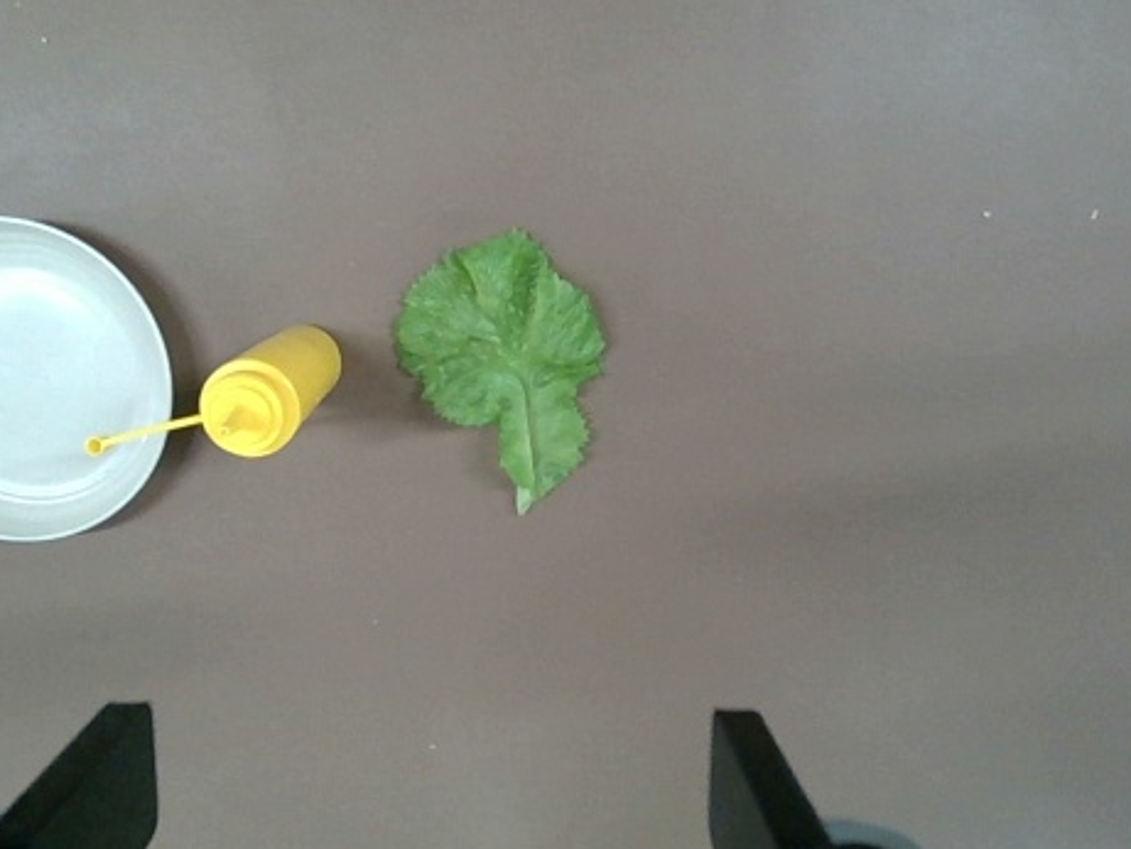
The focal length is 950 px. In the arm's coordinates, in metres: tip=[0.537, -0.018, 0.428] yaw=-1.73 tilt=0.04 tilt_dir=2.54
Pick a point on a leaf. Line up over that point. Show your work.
Leaf: at (501, 339)
Going straight down, the gripper lands at: (492, 380)
Error right in the picture ≈ 0.005 m
Error up in the picture ≈ 0.024 m
Picture right, in the arm's axes = (cos(yaw), sin(yaw)) = (cos(-1.73), sin(-1.73)) = (-0.159, -0.987)
Picture up, in the arm's axes = (-sin(yaw), cos(yaw)) = (0.987, -0.159)
Move = error right * picture right + error up * picture up = 0.005 * (-0.159, -0.987) + 0.024 * (0.987, -0.159) = (0.023, -0.009) m
Target = tip + move = (0.537, -0.018) + (0.023, -0.009) = (0.560, -0.027) m
Distance to move = sqrt(0.023^2 + (-0.009)^2) = 0.025 m
Lined up already (within 0.02 m)? 0.025 >= 0.02, so no
